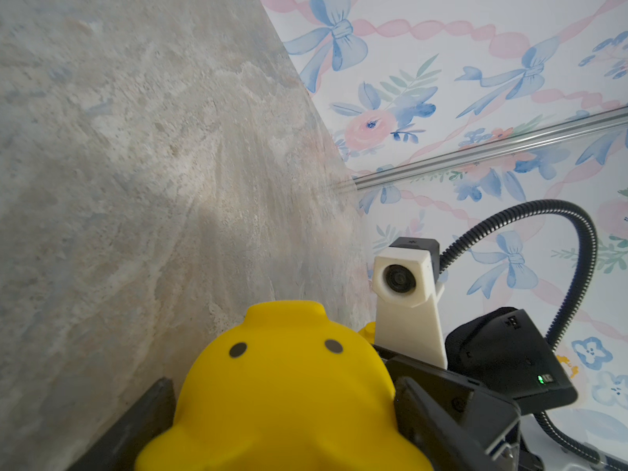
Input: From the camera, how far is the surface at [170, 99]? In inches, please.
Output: Approx. 5.9 in
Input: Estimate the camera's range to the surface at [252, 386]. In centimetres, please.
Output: Approx. 7.6 cm
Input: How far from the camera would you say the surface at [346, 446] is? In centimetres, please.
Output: Approx. 6.9 cm
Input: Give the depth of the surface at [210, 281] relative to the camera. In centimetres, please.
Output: Approx. 15.9 cm
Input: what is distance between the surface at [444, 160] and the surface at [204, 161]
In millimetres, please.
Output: Approx. 768 mm
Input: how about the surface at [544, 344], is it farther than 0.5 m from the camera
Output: No
